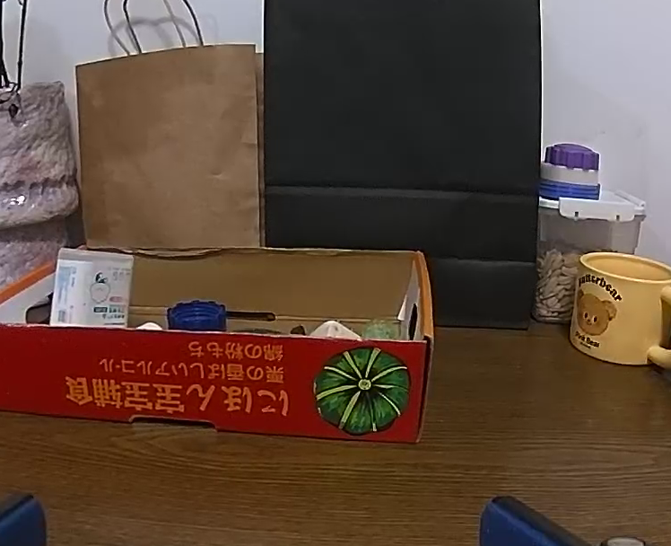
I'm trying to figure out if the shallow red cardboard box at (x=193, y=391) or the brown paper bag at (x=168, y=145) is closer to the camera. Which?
the shallow red cardboard box
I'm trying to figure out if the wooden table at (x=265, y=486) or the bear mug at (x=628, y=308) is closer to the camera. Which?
the wooden table
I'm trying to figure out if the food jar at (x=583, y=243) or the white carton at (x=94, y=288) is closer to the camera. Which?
the white carton
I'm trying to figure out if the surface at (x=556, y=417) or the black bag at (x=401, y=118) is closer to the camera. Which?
the surface at (x=556, y=417)
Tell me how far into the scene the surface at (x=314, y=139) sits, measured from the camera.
60.2 centimetres
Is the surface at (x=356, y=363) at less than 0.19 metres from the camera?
no
